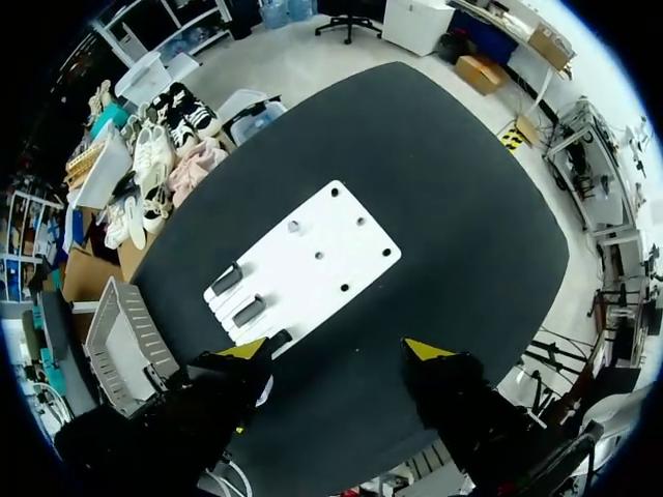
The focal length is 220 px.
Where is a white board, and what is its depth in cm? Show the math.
Position in the image: (301, 264)
Edge pixels: (266, 234), (331, 314)
Apparent span = sqrt((331 - 266)**2 + (314 - 234)**2) = 103 px
Actual span ~ 15.9 cm
Depth = focal length * actual span / apparent span = 220 * 15.9 / 103 = 34.0 cm
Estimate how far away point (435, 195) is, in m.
0.334
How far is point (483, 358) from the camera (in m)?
0.310
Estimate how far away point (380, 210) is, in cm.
33.4
